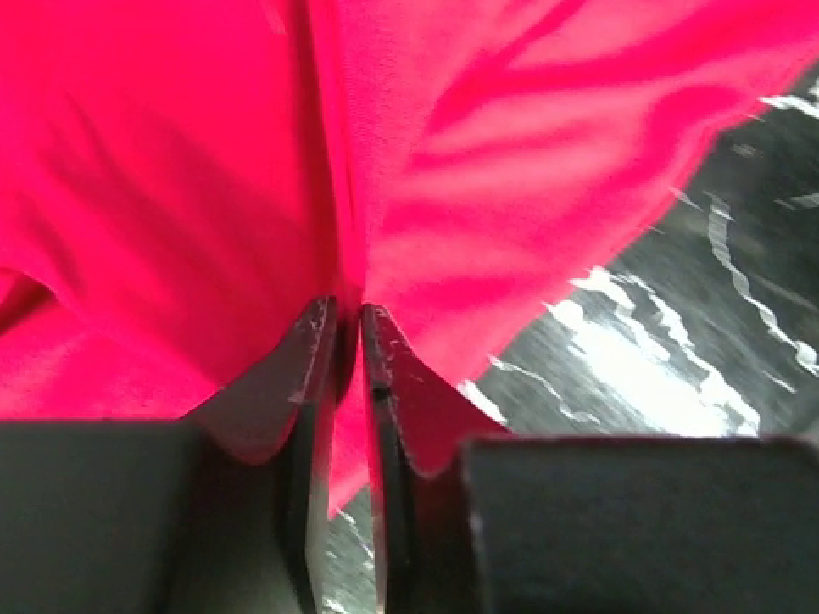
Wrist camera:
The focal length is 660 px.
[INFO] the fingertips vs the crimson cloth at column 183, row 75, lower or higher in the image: lower
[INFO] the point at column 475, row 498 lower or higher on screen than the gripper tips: lower
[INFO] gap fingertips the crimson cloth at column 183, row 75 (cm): 6.7
